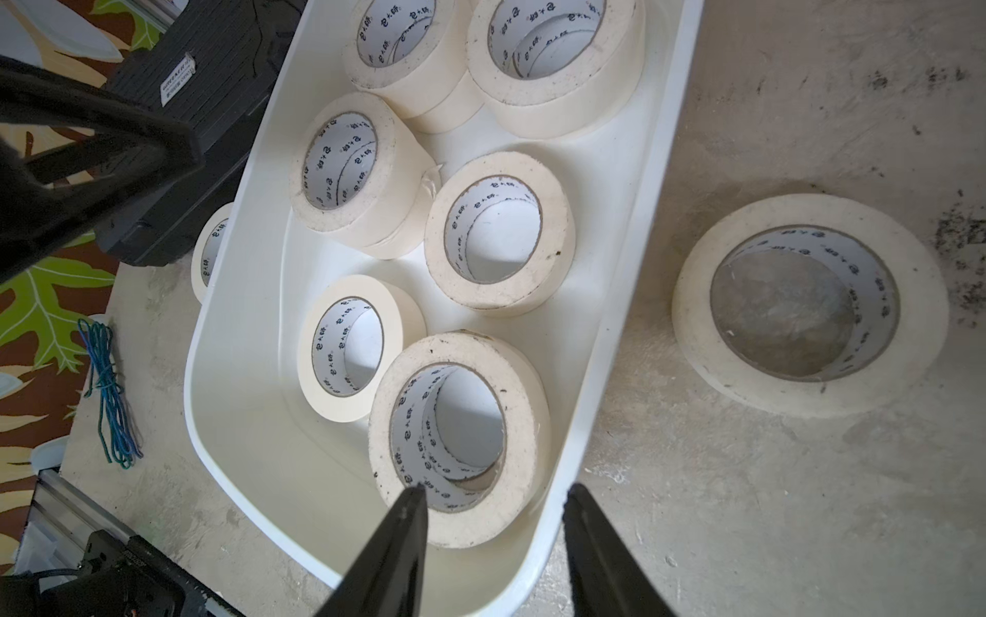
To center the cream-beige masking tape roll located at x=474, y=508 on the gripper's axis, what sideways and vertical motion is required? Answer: 0.4 inches left, 3.6 inches down
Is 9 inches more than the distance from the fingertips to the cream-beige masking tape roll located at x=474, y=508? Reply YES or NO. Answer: YES
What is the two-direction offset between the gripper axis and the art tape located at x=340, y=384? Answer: 5.5 inches left, 4.4 inches down
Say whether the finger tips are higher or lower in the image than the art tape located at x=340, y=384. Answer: lower
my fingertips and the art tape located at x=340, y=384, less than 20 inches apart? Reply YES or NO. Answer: YES
